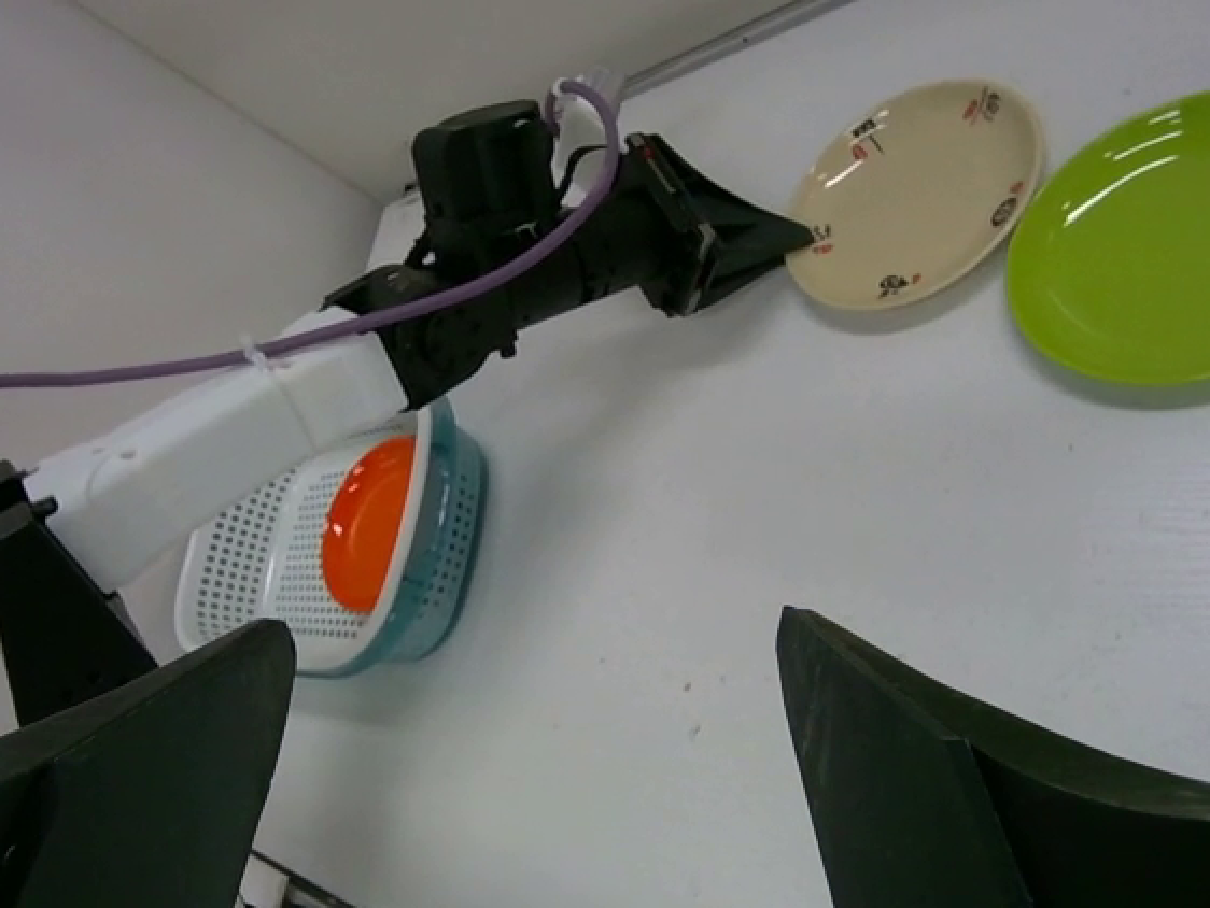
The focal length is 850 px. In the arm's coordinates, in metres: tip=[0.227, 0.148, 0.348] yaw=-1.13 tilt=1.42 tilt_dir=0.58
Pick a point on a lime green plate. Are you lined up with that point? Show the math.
Lime green plate: pixel (1131, 246)
Going straight down, the gripper lands at: (1050, 827)
Gap right in the image ≈ 0.107 m
Gap up in the image ≈ 0.253 m
Image right, in the arm's axes = (cos(yaw), sin(yaw)) = (cos(-1.13), sin(-1.13)) = (0.427, -0.904)
Image up, in the arm's axes = (-sin(yaw), cos(yaw)) = (0.904, 0.427)
Move = gap right × image right + gap up × image up = 0.107 × (0.427, -0.904) + 0.253 × (0.904, 0.427) = (0.274, 0.011) m
New position = tip + move = (0.227, 0.148) + (0.274, 0.011) = (0.501, 0.159) m
Length of the move = √(0.274² + 0.011²) = 0.274 m
Lined up (within 0.02 m)? 0.274 ≥ 0.02, so no
